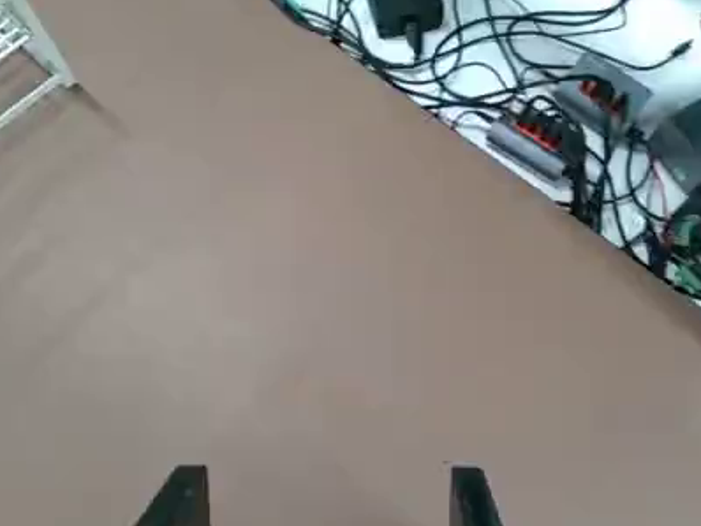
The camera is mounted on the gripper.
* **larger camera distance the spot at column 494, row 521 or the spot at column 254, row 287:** The spot at column 254, row 287
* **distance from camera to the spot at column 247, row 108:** 31.3 inches
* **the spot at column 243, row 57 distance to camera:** 32.3 inches
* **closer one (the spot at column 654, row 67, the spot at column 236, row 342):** The spot at column 236, row 342
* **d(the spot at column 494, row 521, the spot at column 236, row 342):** 23.4 inches
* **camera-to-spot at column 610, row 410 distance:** 26.3 inches
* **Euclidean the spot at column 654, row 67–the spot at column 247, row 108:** 19.4 inches
